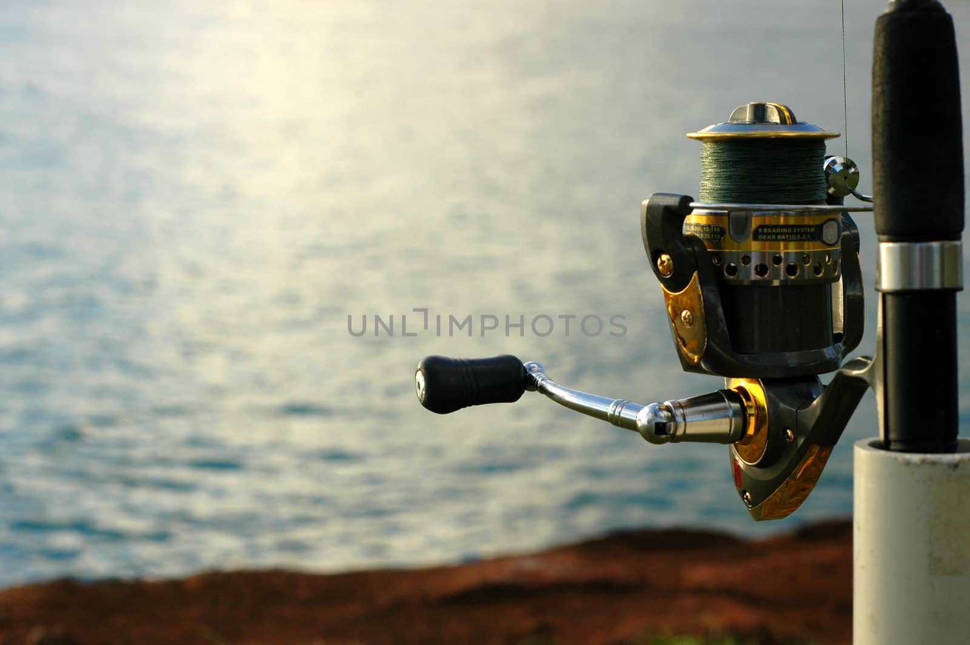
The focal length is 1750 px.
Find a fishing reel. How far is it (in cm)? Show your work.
Location: (737, 313)
Endpoints: (640, 433), (850, 161)
Size in the image = √((850 − 640)² + (433 − 161)²) = 344 px
Real size ≈ 12.0 cm
Distance = focal length × real size / size in the image = 1750 × 12.0 / 344 = 61.0 cm
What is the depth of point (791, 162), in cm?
60.9
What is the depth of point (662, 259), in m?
0.612
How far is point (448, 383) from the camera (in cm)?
65.0
